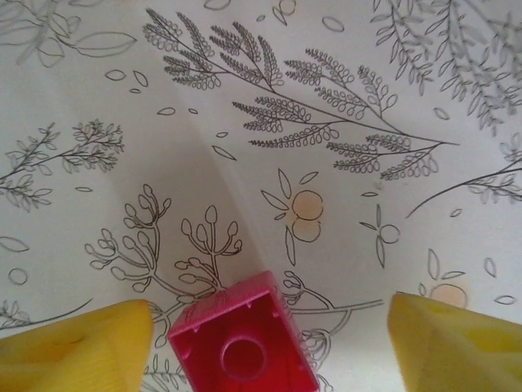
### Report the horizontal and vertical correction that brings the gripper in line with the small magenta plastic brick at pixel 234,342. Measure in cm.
1.0 centimeters to the left and 0.4 centimeters down, roughly.

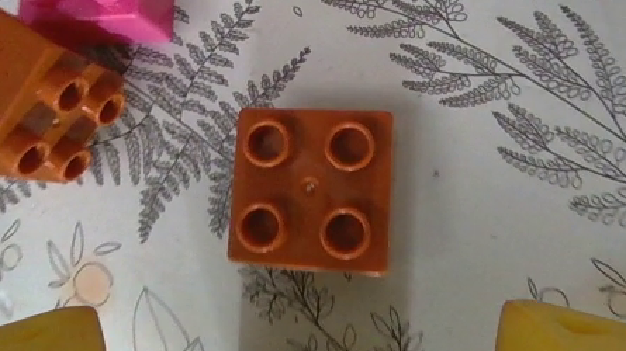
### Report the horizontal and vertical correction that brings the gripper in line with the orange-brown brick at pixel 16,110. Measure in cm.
5.8 centimeters to the left and 2.7 centimeters up, roughly.

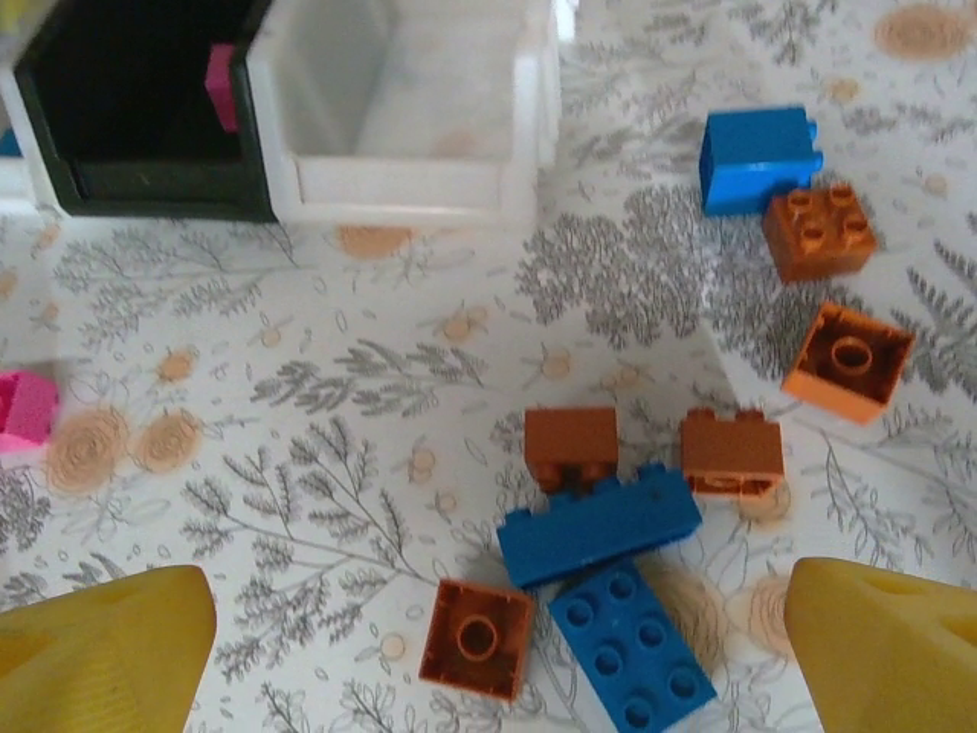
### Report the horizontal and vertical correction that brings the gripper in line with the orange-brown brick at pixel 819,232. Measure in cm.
12.7 centimeters to the right and 2.1 centimeters up, roughly.

